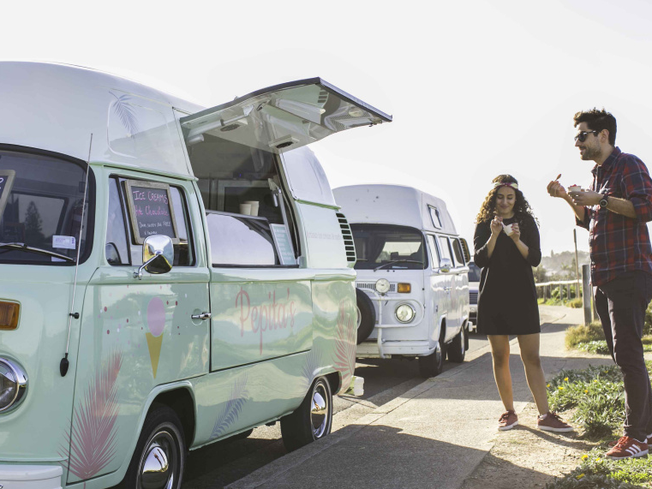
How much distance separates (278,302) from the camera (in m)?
5.81

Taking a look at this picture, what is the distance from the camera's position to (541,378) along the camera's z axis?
636cm

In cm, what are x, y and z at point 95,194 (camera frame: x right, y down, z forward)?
(-124, -27, 407)

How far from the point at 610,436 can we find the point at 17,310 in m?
4.42

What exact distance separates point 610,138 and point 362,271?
576 centimetres

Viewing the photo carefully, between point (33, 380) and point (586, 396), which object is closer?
point (33, 380)

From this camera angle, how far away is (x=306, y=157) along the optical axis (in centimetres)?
727

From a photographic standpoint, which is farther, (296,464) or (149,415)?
(296,464)

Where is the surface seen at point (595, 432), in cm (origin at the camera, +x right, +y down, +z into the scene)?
(209, 146, 593)

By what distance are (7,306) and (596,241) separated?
12.6 feet

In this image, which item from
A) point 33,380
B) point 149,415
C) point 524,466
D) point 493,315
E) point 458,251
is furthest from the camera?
point 458,251

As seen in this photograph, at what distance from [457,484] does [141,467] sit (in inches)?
77.6

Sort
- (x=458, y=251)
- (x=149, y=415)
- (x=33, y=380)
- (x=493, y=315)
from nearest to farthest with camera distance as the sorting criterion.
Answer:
(x=33, y=380)
(x=149, y=415)
(x=493, y=315)
(x=458, y=251)

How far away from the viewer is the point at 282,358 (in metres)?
5.87

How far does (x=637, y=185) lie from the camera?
5149mm

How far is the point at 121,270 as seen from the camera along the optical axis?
406 cm

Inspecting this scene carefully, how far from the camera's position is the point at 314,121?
5.80 meters

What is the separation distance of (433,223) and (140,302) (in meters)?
8.29

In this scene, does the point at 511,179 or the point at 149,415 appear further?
the point at 511,179

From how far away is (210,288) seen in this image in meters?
4.90

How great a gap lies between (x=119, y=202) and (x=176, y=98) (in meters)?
1.13

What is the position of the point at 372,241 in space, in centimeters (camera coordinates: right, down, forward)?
(68, -5, 1124)

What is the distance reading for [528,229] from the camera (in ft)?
21.2
